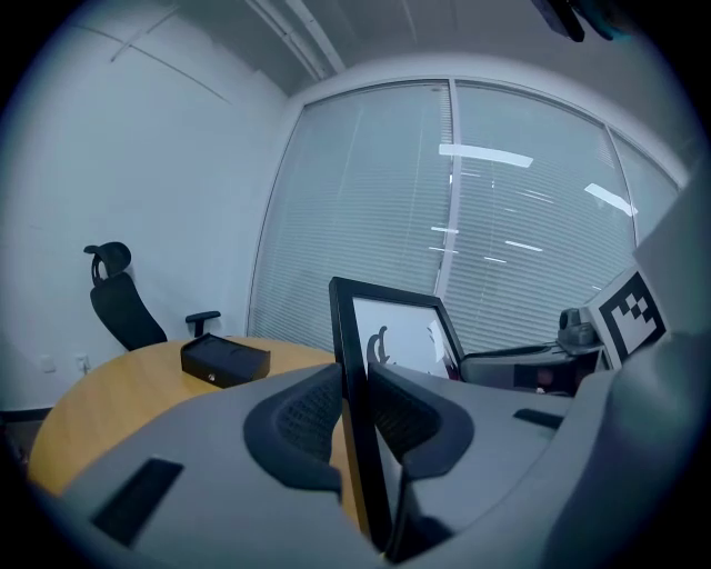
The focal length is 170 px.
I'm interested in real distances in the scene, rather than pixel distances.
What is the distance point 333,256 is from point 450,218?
23.04 inches

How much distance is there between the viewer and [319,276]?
0.903m

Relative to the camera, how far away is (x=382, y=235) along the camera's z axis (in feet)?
2.512

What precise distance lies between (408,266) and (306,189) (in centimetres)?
78.5

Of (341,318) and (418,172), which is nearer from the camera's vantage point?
(341,318)

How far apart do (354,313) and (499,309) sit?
28.49 inches

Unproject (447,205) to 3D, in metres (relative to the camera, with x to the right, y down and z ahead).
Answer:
(0.402, -0.344, 0.643)

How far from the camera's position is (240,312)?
1.167 m

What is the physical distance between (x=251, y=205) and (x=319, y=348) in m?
1.135

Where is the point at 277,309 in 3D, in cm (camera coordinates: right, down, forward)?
(-51.2, 17.1, 103.4)

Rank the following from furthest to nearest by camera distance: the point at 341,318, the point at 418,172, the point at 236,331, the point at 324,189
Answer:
the point at 236,331
the point at 324,189
the point at 418,172
the point at 341,318

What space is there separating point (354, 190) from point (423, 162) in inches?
14.80

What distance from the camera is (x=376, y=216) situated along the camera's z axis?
0.778 metres

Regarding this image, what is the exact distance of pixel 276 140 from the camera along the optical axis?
3.446 ft

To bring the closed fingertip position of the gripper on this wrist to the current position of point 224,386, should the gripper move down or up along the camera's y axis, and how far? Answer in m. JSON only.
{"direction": "down", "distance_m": 0.264}

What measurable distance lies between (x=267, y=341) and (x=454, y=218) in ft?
3.452

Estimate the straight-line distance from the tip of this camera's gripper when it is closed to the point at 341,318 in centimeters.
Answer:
3.5

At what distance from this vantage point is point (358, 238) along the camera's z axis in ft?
2.670

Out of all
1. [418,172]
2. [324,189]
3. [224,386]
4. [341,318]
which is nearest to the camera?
[341,318]

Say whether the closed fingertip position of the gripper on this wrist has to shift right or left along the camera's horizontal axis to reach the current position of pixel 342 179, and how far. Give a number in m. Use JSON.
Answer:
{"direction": "left", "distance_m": 0.079}

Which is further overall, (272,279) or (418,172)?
(272,279)

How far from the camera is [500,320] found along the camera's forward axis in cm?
54.8

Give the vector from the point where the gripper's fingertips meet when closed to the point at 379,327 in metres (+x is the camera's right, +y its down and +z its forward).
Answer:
(0.012, -0.017, 0.026)

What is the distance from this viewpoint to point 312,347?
91.0cm

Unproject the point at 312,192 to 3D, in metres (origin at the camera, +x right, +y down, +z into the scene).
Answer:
(-0.259, -0.552, 0.931)

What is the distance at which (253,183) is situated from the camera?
1.055m
